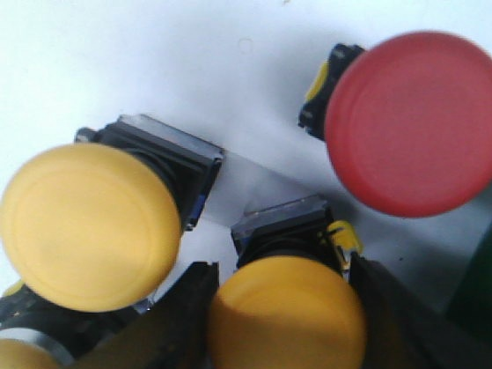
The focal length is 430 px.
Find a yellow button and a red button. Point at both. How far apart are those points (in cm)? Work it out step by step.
Yellow button: at (286, 329), depth ≈ 9.9 cm
Red button: at (419, 123), depth ≈ 8.7 cm
Offset in the image plane ≈ 5.2 cm
Depth offset = 9.9 - 8.7 = 1.2 cm
Distance = √(offset in the image plane² + depth offset²) = √(5.2² + 1.2²) = 5.3 cm
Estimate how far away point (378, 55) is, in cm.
8.5
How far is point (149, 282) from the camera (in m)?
0.096
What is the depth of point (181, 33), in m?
0.154
